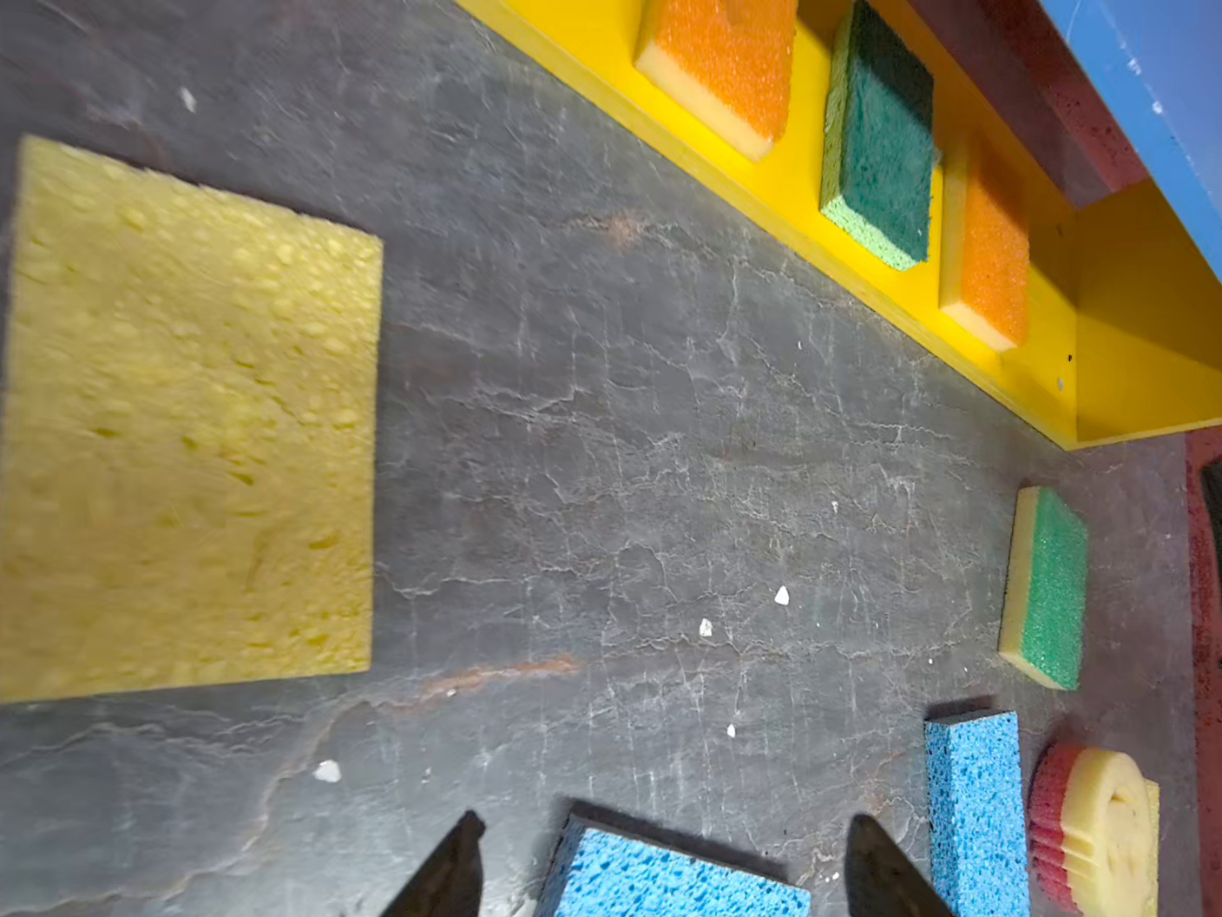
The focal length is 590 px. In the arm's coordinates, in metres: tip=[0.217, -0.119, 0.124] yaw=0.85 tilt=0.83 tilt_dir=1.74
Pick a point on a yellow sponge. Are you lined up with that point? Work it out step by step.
Yellow sponge: pixel (187, 418)
Going straight down, the gripper lands at: (450, 732)
Offset right in the image: about -0.073 m
Offset up in the image: about 0.080 m
Image right, in the arm's axes = (cos(yaw), sin(yaw)) = (cos(0.85), sin(0.85)) = (0.660, 0.751)
Image up, in the arm's axes = (-sin(yaw), cos(yaw)) = (-0.751, 0.660)
Move = offset right * image right + offset up * image up = -0.073 * (0.660, 0.751) + 0.080 * (-0.751, 0.660) = (-0.108, -0.002) m
Target = tip + move = (0.217, -0.119) + (-0.108, -0.002) = (0.109, -0.121) m
Distance to move = sqrt((-0.108)^2 + (-0.002)^2) = 0.108 m
Lined up (within 0.02 m)? 0.108 >= 0.02, so no
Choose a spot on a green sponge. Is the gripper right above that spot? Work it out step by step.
Green sponge: pixel (881, 146)
Going straight down, the gripper lands at: (450, 732)
Offset right in the image: about 0.196 m
Offset up in the image: about 0.259 m
Image right, in the arm's axes = (cos(yaw), sin(yaw)) = (cos(0.85), sin(0.85)) = (0.660, 0.751)
Image up, in the arm's axes = (-sin(yaw), cos(yaw)) = (-0.751, 0.660)
Move = offset right * image right + offset up * image up = 0.196 * (0.660, 0.751) + 0.259 * (-0.751, 0.660) = (-0.065, 0.318) m
Target = tip + move = (0.217, -0.119) + (-0.065, 0.318) = (0.152, 0.199) m
Distance to move = sqrt((-0.065)^2 + 0.318^2) = 0.325 m
Lined up (within 0.02 m)? 0.325 >= 0.02, so no
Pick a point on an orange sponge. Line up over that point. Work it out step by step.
Orange sponge: pixel (712, 56)
Going straight down, the gripper lands at: (450, 732)
Offset right in the image: about 0.082 m
Offset up in the image: about 0.246 m
Image right, in the arm's axes = (cos(yaw), sin(yaw)) = (cos(0.85), sin(0.85)) = (0.660, 0.751)
Image up, in the arm's axes = (-sin(yaw), cos(yaw)) = (-0.751, 0.660)
Move = offset right * image right + offset up * image up = 0.082 * (0.660, 0.751) + 0.246 * (-0.751, 0.660) = (-0.131, 0.224) m
Target = tip + move = (0.217, -0.119) + (-0.131, 0.224) = (0.086, 0.105) m
Distance to move = sqrt((-0.131)^2 + 0.224^2) = 0.259 m
Lined up before moving (within 0.02 m)? 0.259 >= 0.02, so no
